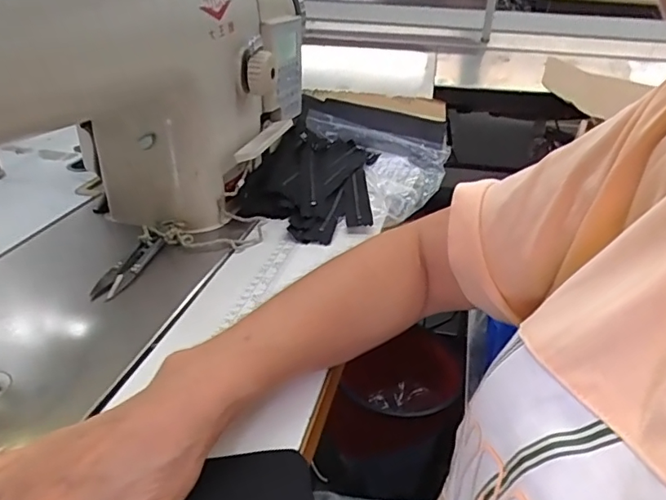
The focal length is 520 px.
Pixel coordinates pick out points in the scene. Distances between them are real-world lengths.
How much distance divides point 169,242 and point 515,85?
2.646 ft

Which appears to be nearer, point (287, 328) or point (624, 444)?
point (624, 444)

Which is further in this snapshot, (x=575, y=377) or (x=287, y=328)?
(x=287, y=328)

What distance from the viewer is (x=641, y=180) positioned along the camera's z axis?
0.793 feet

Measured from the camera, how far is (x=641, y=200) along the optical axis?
0.24 metres

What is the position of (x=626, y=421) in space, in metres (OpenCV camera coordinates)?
(0.100, 0.058, 0.178)

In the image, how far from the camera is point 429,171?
2.168 ft

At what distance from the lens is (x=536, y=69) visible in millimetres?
1020

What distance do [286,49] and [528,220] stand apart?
379 millimetres

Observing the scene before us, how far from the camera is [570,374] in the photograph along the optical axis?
7.75 inches

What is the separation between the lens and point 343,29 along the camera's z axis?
44.71 inches

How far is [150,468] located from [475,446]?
14.5 cm

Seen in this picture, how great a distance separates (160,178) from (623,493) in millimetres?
434

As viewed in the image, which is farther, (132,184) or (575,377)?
(132,184)

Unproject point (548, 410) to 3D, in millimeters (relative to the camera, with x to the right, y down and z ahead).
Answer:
(82, 61, 198)

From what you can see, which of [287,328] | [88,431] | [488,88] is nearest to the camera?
[88,431]

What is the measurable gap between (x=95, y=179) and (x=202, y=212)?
0.13 metres

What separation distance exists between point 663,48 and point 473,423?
1.16 meters

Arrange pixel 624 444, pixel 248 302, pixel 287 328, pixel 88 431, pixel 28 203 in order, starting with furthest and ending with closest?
pixel 28 203, pixel 248 302, pixel 287 328, pixel 88 431, pixel 624 444

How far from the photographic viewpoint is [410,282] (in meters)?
0.35

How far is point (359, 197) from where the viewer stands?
0.55 metres

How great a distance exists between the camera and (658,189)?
0.755 feet

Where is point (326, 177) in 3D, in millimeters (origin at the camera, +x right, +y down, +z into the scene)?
(-8, -82, 590)
